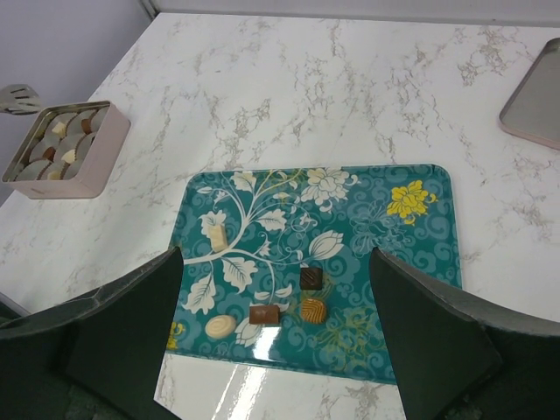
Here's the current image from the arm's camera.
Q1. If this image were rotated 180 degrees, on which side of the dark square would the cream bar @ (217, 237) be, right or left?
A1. Right.

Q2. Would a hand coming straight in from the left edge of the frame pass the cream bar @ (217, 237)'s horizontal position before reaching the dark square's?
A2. Yes.

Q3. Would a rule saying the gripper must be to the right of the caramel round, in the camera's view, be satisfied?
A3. No.

